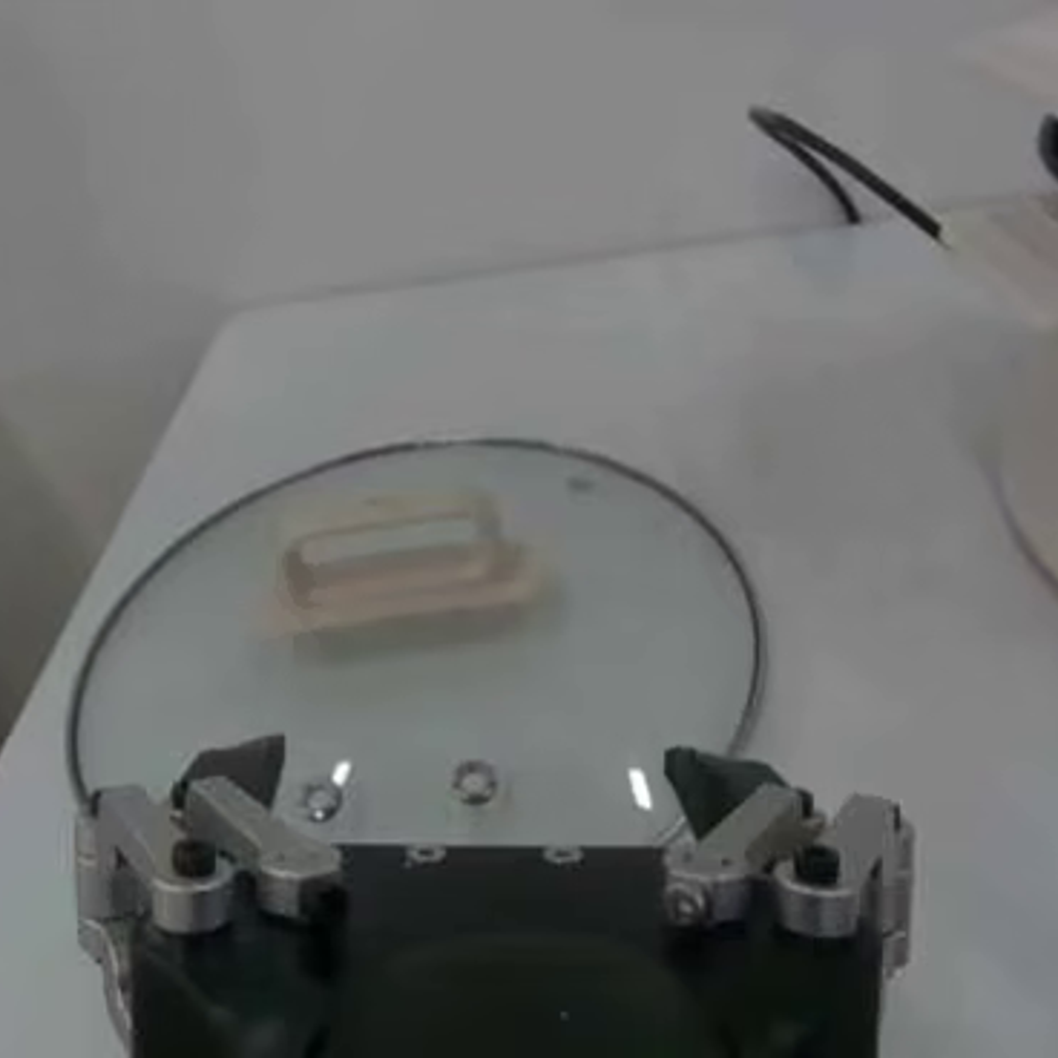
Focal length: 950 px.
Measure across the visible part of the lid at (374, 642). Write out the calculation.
Physical size: about 28.1 cm
Opposite edges: (99, 642), (760, 642)
Apparent size = 760 - 99 = 661 px
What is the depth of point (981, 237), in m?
0.330
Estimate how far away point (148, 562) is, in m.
0.468
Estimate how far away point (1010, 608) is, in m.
0.362
